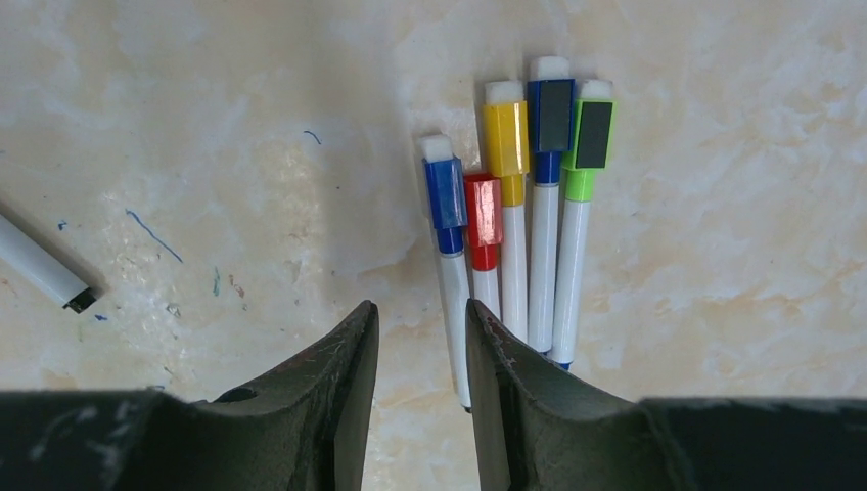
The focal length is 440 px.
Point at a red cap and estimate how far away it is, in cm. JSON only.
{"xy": [480, 183], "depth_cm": 14.9}
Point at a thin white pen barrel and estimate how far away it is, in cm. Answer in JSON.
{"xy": [31, 261], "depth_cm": 14.6}
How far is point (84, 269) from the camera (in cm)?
15.4
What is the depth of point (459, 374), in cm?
18.3
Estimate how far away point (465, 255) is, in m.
0.169
